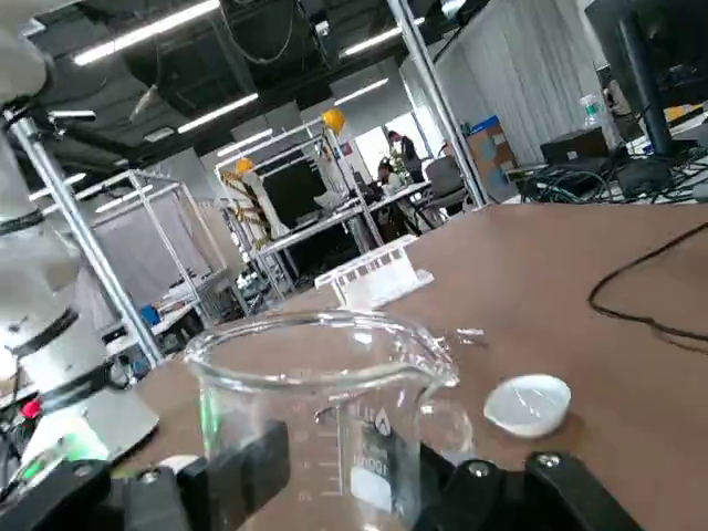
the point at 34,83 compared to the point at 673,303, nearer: The point at 673,303
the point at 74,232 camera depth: 124.7 cm
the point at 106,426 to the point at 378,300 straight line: 51.6 cm
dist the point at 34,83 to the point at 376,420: 82.4 cm
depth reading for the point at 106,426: 67.0 cm
